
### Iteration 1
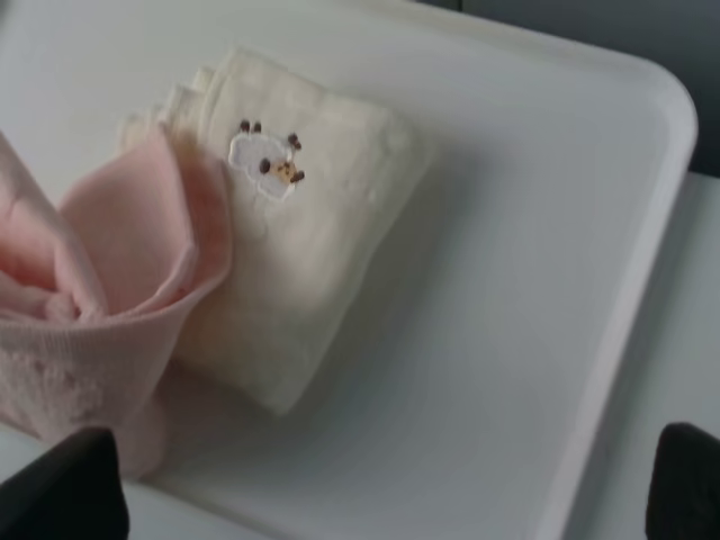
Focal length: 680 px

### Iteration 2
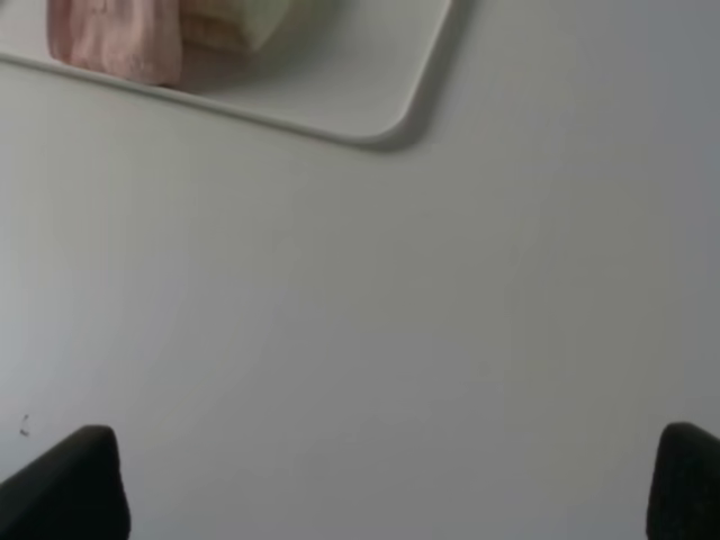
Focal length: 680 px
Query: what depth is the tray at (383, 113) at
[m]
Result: Around 0.456 m
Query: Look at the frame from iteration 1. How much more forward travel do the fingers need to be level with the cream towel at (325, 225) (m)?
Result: Around 0.180 m
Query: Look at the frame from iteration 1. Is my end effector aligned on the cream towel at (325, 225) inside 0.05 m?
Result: Yes
